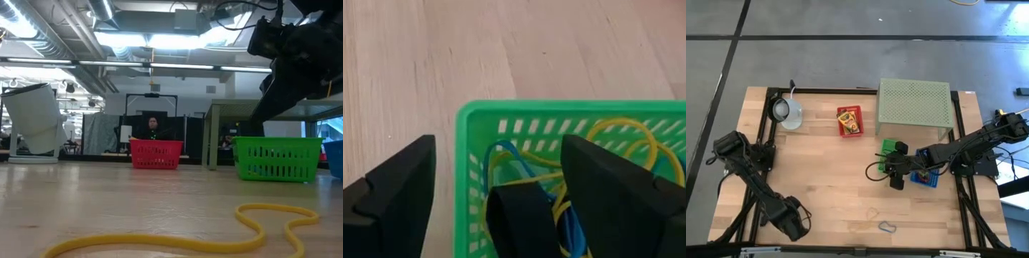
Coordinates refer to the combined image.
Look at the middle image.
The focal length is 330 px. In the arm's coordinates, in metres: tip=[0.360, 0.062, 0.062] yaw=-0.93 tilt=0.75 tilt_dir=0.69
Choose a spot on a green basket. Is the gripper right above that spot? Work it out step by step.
Green basket: pixel (625, 132)
Spot straight below the gripper: (498, 180)
Offset right in the image: about 0.058 m
Offset up in the image: about 0.018 m
Image right, in the arm's axes = (cos(yaw), sin(yaw)) = (cos(-0.93), sin(-0.93)) = (0.598, -0.802)
Image up, in the arm's axes = (-sin(yaw), cos(yaw)) = (0.802, 0.598)
Move = offset right * image right + offset up * image up = 0.058 * (0.598, -0.802) + 0.018 * (0.802, 0.598) = (0.049, -0.036) m
Goal = tip + move = (0.360, 0.062) + (0.049, -0.036) = (0.409, 0.026) m
Distance to move = sqrt(0.049^2 + (-0.036)^2) = 0.061 m
Lined up (within 0.02 m)? 0.061 >= 0.02, so no
